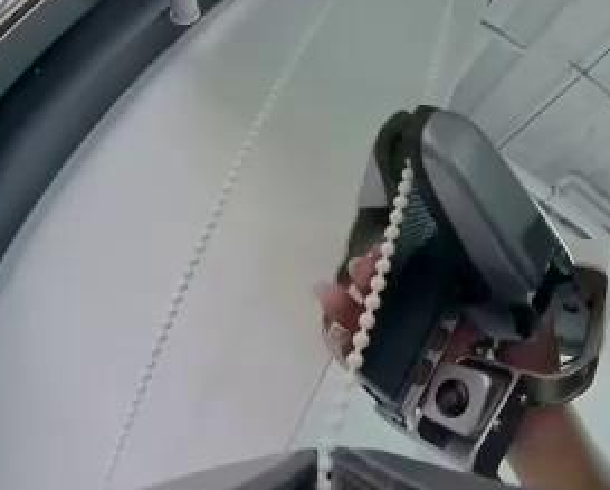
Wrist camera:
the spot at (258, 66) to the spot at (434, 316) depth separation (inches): 4.0
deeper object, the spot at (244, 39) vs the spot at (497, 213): spot at (244, 39)
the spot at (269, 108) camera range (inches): 9.9
